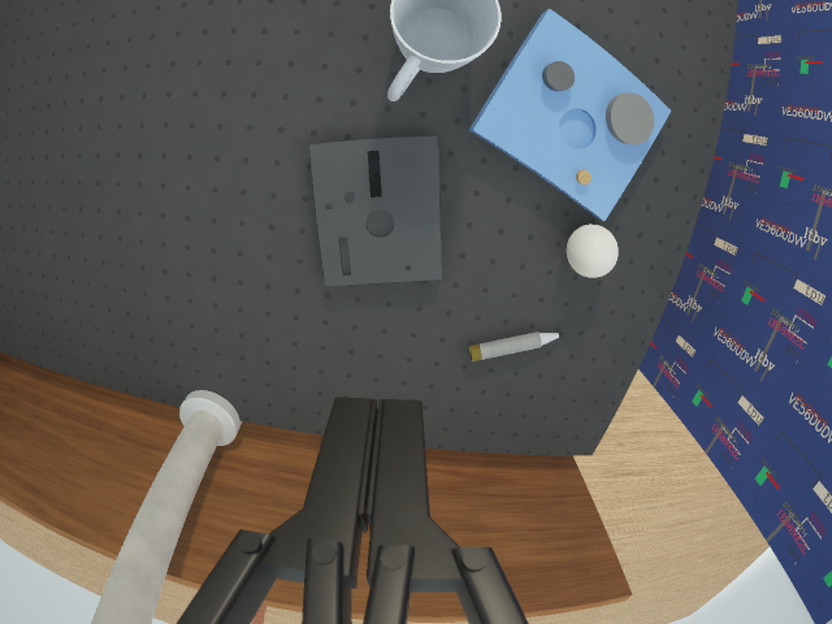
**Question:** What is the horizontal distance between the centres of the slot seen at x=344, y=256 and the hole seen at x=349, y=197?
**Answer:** 6 cm

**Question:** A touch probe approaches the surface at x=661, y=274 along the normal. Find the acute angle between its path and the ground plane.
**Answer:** 90 deg

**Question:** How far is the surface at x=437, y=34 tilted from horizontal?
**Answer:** 0 deg

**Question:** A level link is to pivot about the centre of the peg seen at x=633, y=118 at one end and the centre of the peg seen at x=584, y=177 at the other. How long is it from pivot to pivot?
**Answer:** 8 cm

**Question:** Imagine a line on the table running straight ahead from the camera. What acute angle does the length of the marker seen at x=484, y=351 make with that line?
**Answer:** 83 deg

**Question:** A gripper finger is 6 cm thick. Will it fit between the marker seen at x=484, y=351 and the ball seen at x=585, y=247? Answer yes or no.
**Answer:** Yes

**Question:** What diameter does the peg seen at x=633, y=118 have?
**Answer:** 5 cm

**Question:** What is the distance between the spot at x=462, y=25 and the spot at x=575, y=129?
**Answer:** 15 cm

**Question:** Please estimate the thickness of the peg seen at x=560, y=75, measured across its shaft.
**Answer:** 3 cm

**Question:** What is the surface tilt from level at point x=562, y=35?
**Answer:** 0 deg

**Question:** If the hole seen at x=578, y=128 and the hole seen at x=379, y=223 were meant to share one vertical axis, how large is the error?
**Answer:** 22 cm

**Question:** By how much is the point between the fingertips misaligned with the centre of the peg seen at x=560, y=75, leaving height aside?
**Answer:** 20 cm

